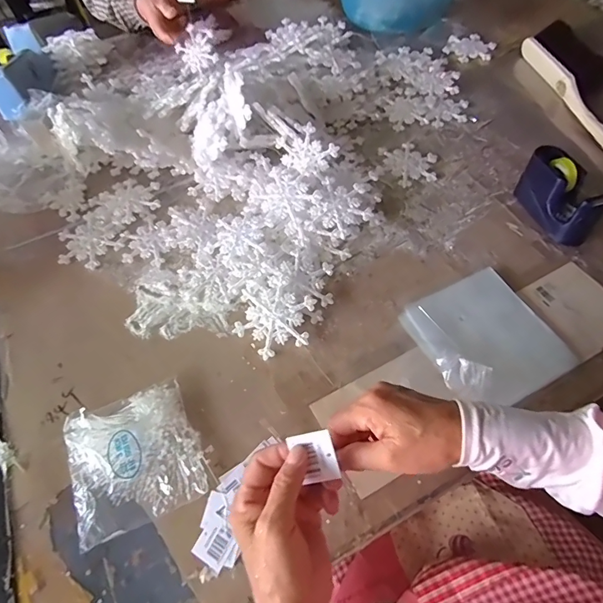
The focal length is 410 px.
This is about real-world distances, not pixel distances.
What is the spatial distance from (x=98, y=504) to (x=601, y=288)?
67.0cm

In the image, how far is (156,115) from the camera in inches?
28.75

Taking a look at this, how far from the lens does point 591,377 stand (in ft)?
1.563

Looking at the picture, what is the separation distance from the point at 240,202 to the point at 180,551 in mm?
492

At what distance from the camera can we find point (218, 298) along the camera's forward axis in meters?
0.572

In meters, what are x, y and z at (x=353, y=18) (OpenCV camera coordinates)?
(0.128, -0.695, 1.015)

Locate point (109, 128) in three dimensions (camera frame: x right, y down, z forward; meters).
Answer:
(-0.311, -0.280, 0.681)

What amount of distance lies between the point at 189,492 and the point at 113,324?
0.262 m

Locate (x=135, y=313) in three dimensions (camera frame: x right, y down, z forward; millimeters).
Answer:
(-232, 17, 583)

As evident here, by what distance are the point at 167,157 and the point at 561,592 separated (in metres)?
0.776

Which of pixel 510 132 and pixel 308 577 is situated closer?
pixel 308 577

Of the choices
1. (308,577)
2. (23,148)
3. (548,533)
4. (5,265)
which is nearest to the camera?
(308,577)

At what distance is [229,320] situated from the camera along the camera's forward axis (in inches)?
21.93

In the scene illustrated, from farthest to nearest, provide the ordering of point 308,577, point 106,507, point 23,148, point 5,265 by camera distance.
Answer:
1. point 23,148
2. point 5,265
3. point 106,507
4. point 308,577

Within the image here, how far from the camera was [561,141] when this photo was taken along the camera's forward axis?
77.9 centimetres

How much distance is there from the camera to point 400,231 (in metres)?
0.616

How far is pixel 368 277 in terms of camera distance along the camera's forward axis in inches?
22.80

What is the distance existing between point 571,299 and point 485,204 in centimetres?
19.5

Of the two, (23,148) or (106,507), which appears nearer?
(106,507)

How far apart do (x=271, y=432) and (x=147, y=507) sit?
0.484 ft

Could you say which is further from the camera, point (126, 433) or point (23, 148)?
point (23, 148)

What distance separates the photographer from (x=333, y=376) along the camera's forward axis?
0.499 meters

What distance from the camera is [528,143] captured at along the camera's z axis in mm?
806
